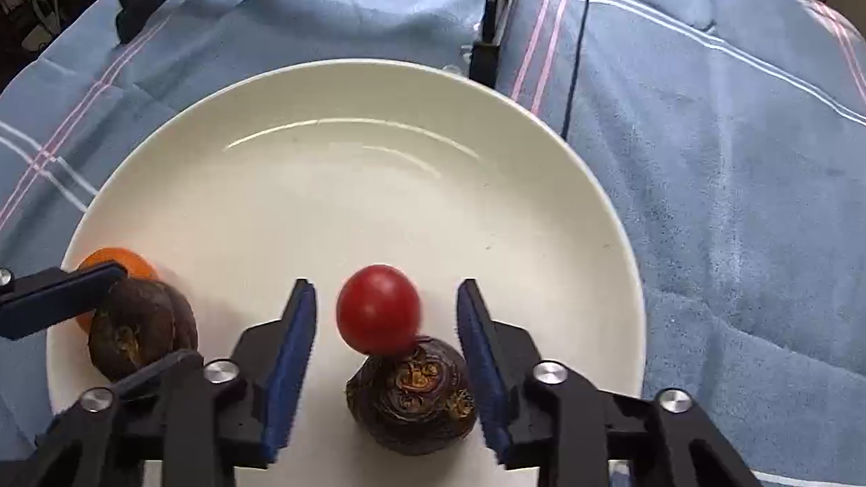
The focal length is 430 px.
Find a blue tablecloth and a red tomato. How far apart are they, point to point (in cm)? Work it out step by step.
Blue tablecloth: at (735, 195), depth ≈ 18.7 cm
Red tomato: at (377, 317), depth ≈ 12.7 cm
Gap in the image plane ≈ 20.4 cm
Depth gap = 18.7 - 12.7 = 6.0 cm
Distance = √(gap in the image plane² + depth gap²) = √(20.4² + 6.0²) = 21.3 cm
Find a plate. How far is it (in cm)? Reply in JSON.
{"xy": [385, 161], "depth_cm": 21.3}
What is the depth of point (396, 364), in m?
0.137
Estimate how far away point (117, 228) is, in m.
0.189
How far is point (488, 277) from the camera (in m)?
0.176
